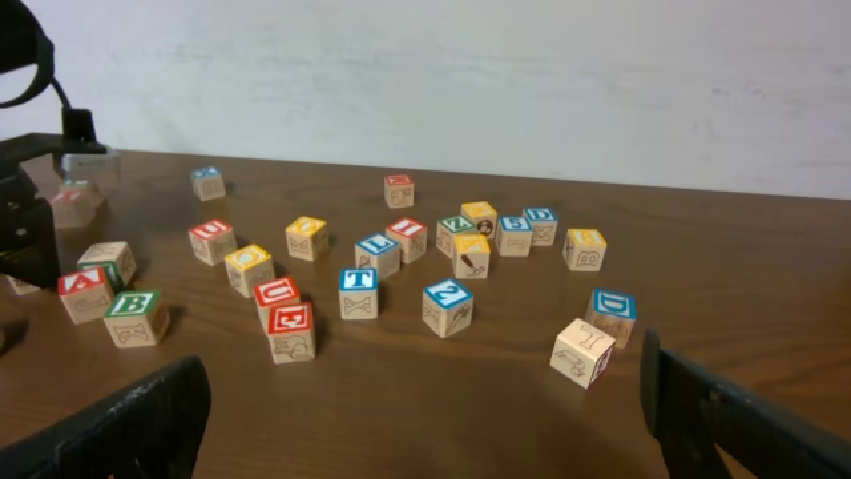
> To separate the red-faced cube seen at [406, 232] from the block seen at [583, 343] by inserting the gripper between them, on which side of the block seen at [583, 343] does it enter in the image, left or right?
left
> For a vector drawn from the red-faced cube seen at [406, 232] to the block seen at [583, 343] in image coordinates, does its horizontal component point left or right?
right
